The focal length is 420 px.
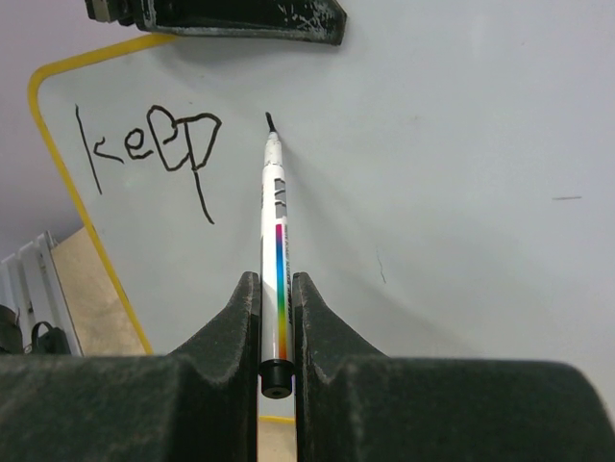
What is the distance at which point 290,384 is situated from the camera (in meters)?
0.108

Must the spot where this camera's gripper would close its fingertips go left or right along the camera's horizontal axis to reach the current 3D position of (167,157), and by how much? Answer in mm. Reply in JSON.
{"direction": "left", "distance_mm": 68}

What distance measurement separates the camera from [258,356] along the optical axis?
0.107m

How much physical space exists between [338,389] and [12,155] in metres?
0.627

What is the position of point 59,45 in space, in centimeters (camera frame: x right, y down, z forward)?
(-30.2, -22.5, 48.8)

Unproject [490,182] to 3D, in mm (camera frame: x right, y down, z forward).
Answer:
(82, -22, 193)

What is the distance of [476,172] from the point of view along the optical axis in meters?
0.192

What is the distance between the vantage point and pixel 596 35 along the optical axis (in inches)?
6.33

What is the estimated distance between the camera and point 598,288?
202mm

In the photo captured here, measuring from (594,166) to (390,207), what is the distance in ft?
0.280

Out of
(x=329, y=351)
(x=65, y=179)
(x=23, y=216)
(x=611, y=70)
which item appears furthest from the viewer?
(x=23, y=216)

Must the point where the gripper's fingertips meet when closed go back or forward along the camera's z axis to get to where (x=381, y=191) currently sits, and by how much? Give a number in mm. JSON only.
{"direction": "forward", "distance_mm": 59}

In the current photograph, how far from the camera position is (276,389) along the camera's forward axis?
107 mm

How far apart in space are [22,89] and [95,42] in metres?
0.105

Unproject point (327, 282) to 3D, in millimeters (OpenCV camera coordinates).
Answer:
(11, 30, 241)

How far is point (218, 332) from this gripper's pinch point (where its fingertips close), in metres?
0.058

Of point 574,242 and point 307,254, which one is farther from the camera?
point 307,254

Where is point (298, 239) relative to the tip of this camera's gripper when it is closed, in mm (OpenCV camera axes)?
(5, -24, 85)

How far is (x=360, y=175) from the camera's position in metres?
0.206

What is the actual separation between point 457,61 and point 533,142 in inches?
1.87

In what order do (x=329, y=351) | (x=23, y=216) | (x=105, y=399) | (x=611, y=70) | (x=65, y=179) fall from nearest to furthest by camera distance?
(x=105, y=399) < (x=329, y=351) < (x=611, y=70) < (x=65, y=179) < (x=23, y=216)

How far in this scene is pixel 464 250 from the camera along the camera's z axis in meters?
0.210

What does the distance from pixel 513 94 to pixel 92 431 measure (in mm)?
190

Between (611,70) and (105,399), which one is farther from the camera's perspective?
(611,70)

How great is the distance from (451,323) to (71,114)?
0.809ft

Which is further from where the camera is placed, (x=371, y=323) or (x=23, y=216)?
(x=23, y=216)

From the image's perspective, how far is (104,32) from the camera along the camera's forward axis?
20.10 inches
